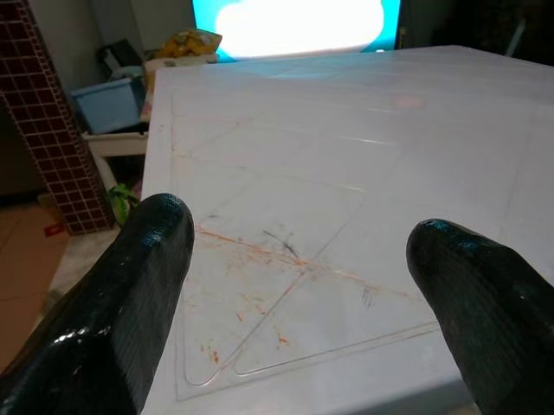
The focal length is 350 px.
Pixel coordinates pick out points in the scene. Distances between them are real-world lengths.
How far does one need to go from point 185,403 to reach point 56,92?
1214mm

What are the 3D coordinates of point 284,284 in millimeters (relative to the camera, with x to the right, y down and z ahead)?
(2, 54, 252)

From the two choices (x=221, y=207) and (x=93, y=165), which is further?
(x=93, y=165)

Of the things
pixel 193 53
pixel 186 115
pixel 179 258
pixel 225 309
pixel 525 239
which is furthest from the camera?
pixel 193 53

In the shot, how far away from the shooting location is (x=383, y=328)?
0.220 m

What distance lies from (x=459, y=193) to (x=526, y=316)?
0.304 m

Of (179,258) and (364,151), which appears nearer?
(179,258)

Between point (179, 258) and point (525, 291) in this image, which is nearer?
point (525, 291)

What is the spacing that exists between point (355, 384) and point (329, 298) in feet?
0.194

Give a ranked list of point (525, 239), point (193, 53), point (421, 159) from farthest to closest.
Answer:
1. point (193, 53)
2. point (421, 159)
3. point (525, 239)

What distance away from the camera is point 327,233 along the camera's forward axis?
294mm

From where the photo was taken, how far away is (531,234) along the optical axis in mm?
282

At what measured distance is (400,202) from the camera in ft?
1.070

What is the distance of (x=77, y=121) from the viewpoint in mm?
1201

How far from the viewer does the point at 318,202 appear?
1.085 ft

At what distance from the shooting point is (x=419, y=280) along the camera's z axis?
100 millimetres

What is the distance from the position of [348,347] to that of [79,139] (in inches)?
50.31

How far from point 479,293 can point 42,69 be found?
4.312 feet

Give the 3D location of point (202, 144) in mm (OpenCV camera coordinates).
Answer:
(-99, -80, 445)

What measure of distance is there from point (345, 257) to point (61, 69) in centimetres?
125.3

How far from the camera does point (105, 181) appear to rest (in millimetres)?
1329

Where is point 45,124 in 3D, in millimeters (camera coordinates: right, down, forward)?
(-767, -274, 1139)

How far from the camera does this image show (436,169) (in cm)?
37.5
